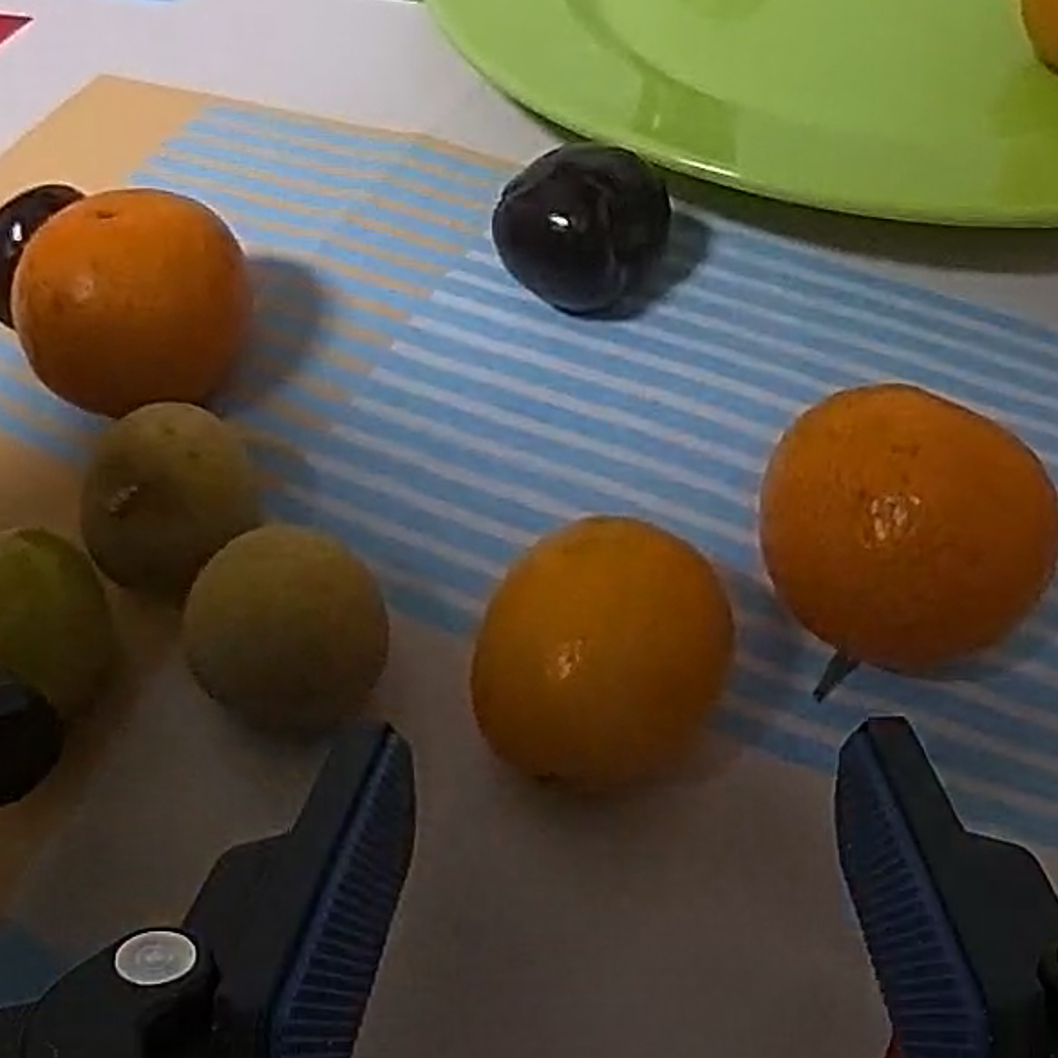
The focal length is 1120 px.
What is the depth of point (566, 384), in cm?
18.8
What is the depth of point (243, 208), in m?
0.219
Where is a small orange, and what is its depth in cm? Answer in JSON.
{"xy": [131, 284], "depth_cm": 16.0}
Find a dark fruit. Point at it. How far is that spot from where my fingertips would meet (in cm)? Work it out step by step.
Where the fingertips would meet: pixel (633, 753), depth ≈ 12.9 cm
Dark fruit: pixel (583, 217), depth ≈ 18.2 cm
Ahead = object depth − fingertip depth = 18.2 − 12.9 = 5.3 cm
Right of the fingertips ≈ -0.8 cm
Down from the fingertips ≈ -7.4 cm
Total distance = √(ahead² + right² + down²) = √(5.3² + (-0.8)² + (-7.4)²) = 9.1 cm
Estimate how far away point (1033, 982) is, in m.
0.074
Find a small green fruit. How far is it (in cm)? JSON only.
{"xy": [20, 603], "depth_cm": 13.0}
